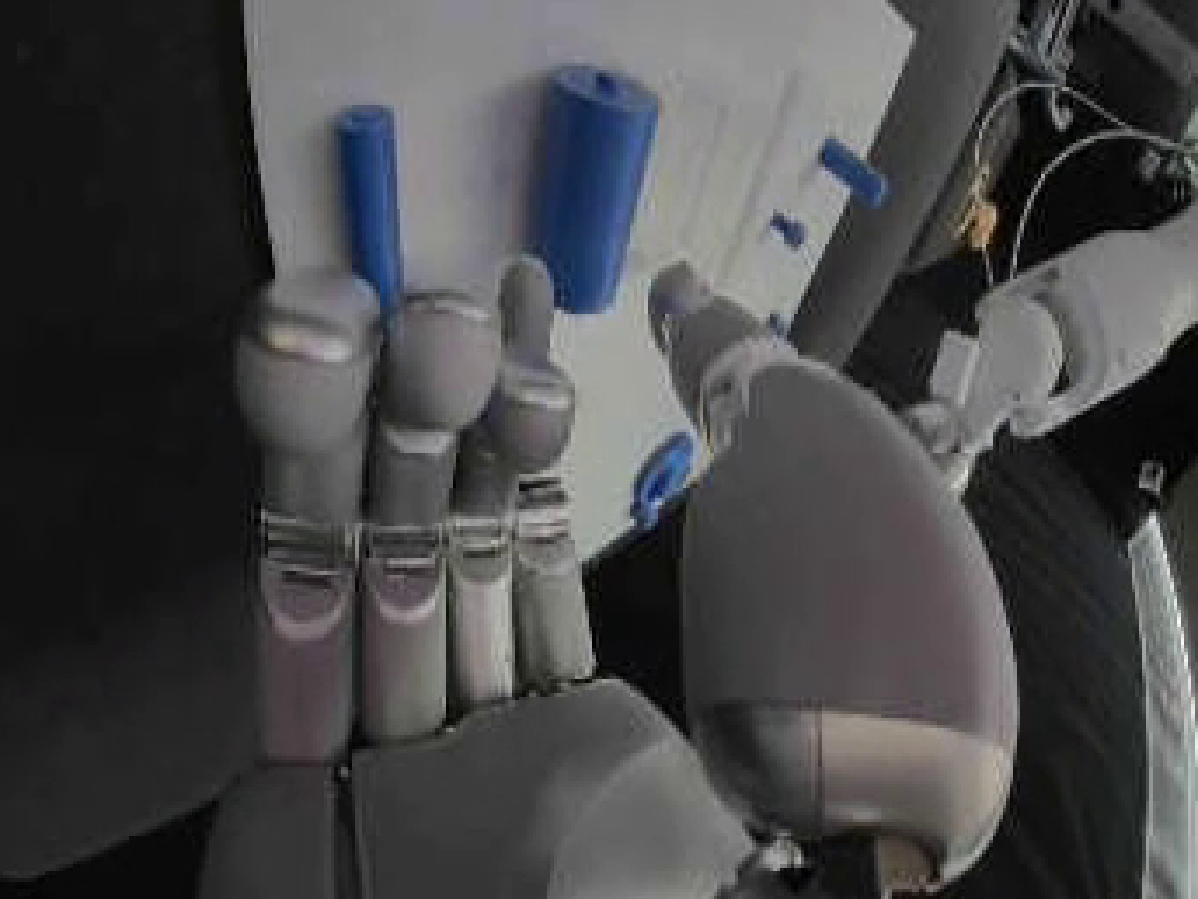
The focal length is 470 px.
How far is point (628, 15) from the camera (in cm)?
13.0
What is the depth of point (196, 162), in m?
0.083
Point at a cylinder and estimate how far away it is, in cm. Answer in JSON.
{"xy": [590, 186], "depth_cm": 12.8}
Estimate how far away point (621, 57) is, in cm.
13.8
